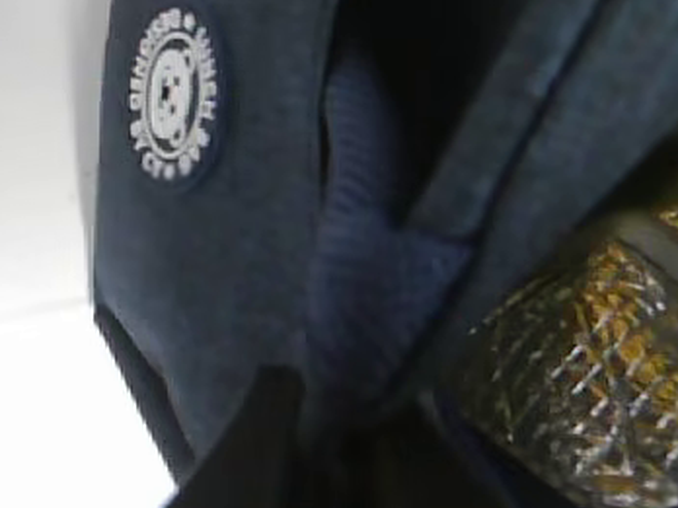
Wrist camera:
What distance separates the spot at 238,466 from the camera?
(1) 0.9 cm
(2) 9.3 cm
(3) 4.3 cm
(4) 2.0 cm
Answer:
2
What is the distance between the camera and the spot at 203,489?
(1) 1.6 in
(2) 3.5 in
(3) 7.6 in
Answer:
2
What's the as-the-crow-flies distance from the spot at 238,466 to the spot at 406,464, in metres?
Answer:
0.016 m.
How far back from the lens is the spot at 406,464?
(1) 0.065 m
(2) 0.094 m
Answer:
2
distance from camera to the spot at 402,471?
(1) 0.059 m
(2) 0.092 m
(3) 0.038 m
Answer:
2
